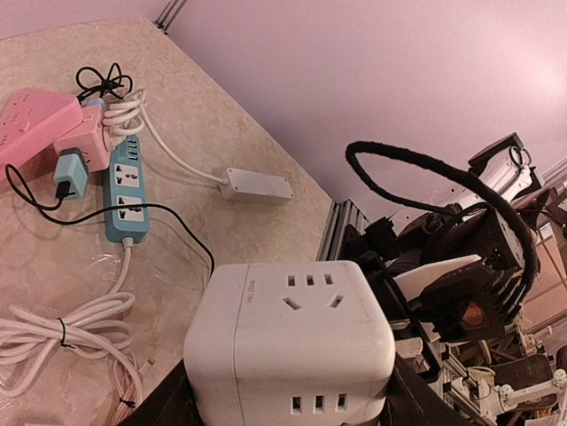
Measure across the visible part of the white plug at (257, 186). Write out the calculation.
Real span ≈ 5.8 cm
Endpoints: (256, 203), (259, 173)
Apparent span = √((259 - 256)² + (203 - 173)²) = 30 px
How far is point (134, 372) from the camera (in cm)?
24.6
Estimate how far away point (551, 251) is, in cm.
332.4
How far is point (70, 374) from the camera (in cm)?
22.5
